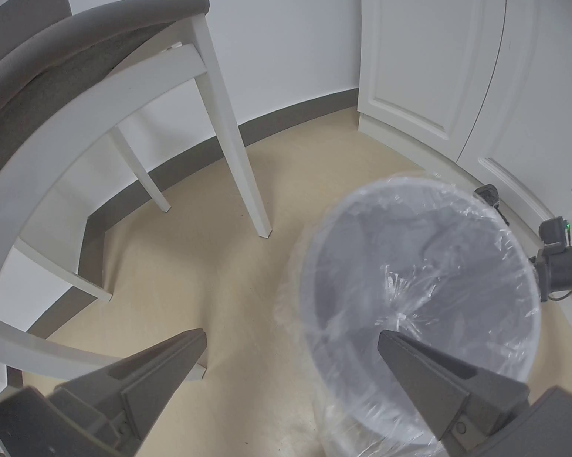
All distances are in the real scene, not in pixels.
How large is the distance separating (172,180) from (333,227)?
67.9cm

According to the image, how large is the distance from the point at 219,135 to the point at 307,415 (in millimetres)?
463

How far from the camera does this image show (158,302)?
0.387 meters

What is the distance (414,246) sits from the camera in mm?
204

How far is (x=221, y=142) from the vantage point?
260 mm

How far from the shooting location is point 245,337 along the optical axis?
32.6 centimetres

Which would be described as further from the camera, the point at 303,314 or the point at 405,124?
the point at 405,124

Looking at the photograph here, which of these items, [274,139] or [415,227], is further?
[274,139]

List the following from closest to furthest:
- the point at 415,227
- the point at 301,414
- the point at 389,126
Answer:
the point at 415,227
the point at 301,414
the point at 389,126

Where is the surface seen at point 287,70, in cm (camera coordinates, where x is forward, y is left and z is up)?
(59.1, -0.4, 58.6)

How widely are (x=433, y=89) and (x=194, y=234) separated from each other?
75.7 centimetres

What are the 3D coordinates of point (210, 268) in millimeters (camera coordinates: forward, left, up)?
(424, 177, -91)

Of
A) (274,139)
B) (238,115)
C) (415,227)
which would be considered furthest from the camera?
(274,139)

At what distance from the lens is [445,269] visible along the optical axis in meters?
0.193

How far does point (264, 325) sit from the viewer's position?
337 millimetres

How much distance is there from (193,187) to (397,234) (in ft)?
2.054

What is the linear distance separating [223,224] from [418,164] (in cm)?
64.9

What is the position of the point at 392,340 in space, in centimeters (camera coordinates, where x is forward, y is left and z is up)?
(7.5, -5.1, -5.3)

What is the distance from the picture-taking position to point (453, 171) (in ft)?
1.438

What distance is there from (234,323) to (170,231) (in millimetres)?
341

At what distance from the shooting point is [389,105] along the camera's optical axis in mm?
511

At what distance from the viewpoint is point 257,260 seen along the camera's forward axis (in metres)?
0.422

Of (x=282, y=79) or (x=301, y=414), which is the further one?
(x=282, y=79)
